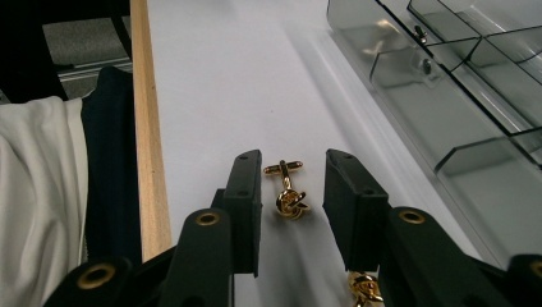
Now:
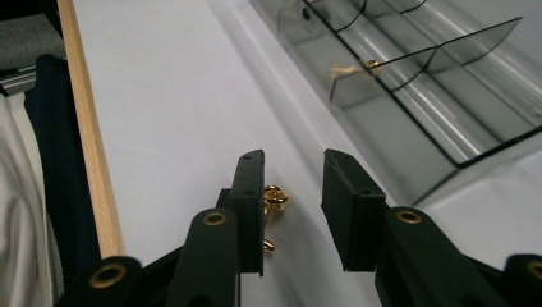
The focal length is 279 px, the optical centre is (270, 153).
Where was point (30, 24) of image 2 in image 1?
[91, 26]
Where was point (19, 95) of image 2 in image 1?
[77, 101]
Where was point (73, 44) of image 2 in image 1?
[141, 62]
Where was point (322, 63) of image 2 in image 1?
[436, 125]
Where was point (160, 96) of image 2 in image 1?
[230, 134]
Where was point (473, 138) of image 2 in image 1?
out of view
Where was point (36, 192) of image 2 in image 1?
[79, 211]
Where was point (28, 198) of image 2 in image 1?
[70, 217]
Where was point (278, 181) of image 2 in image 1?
hidden
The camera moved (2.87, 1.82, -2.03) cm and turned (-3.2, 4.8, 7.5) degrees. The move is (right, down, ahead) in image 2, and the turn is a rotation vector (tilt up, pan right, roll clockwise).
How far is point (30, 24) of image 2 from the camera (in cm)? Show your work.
Same point in image 1: (91, 26)
Lens distortion: small
Corrected for the turn = (91, 26) rotated by (3.2, -4.8, -7.5) degrees = (33, 26)
Disparity in x = 33 − 30 = 3 px, too small to triangulate
Estimated depth ≈ 125.9 cm
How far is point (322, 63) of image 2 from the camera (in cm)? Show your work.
Same point in image 1: (436, 125)
Lens distortion: small
Corrected for the turn = (436, 125) rotated by (3.2, -4.8, -7.5) degrees = (401, 92)
Disparity in x = 401 − 322 = 79 px
Pixels from centre = 401 − 270 = 131 px
Depth = (focal length × move right − pixels from centre × move ahead) ÷ disparity = (279 × 2.87 − 131 × (-2.03)) ÷ 79 = (800.73 − (-265.93)) ÷ 79 = 1066.66 ÷ 79 = 13.5 cm
